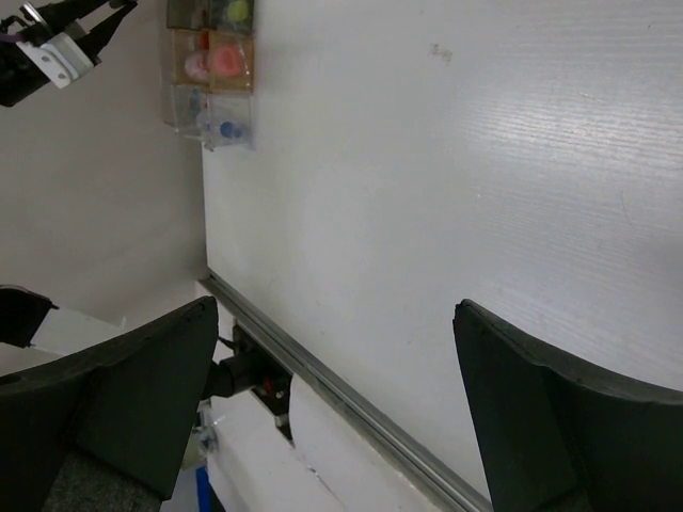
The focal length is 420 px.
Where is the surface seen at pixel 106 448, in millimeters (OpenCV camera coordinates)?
(-49, 39, 82)

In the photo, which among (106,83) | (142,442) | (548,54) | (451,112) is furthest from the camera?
(106,83)

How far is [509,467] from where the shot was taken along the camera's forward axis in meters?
0.096

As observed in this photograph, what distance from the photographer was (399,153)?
40.1 centimetres

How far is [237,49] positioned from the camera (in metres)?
0.578

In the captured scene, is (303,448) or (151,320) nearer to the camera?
(303,448)

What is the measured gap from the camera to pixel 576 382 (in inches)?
2.93

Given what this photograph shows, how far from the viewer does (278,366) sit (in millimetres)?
667

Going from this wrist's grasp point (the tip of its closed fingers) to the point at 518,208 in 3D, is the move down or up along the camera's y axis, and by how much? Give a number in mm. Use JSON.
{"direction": "up", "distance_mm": 53}

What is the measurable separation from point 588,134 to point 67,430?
304mm

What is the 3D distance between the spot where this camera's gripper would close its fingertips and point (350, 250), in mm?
337

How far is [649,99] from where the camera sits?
0.793 feet

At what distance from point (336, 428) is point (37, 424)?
544mm

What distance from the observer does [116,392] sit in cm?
8.6

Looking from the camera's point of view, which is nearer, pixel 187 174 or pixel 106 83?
pixel 106 83

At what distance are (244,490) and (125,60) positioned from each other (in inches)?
35.23

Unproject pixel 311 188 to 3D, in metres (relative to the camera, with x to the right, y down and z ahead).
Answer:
(-0.050, -0.081, 0.528)

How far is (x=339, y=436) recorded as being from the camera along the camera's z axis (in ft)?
1.844

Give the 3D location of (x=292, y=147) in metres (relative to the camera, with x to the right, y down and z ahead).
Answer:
(-0.075, -0.137, 0.544)

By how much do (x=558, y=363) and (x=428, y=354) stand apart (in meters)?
0.338

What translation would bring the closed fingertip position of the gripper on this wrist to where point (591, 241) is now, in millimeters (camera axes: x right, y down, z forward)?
(167, -27, 130)

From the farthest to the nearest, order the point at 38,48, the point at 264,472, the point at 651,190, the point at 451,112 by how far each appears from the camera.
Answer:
1. the point at 264,472
2. the point at 38,48
3. the point at 451,112
4. the point at 651,190

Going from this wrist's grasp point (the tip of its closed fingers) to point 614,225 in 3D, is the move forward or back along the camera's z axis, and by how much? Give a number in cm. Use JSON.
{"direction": "forward", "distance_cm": 11.8}

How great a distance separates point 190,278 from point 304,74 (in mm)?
569

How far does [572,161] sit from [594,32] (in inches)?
3.11

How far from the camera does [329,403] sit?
0.571 meters

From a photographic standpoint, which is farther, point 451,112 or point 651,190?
point 451,112
